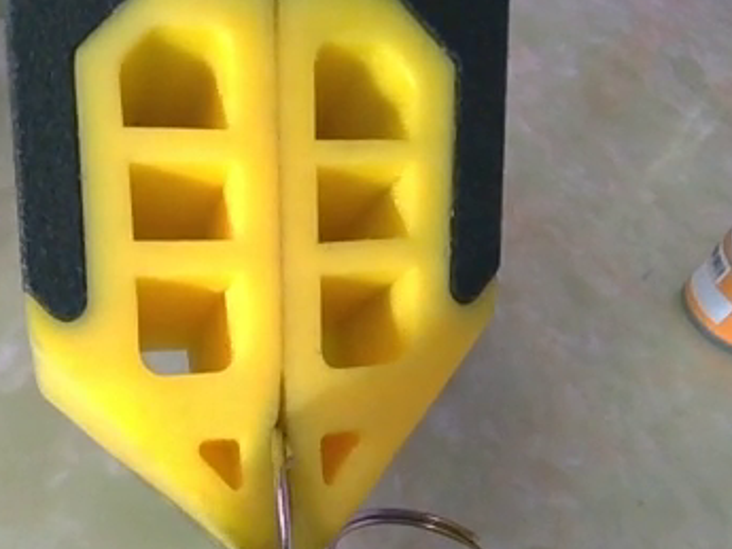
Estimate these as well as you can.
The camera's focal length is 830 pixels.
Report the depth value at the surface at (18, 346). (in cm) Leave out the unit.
30.2

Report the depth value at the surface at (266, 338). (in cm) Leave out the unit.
8.5

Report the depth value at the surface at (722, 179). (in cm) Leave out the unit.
51.6

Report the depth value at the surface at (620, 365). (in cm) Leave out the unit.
38.5

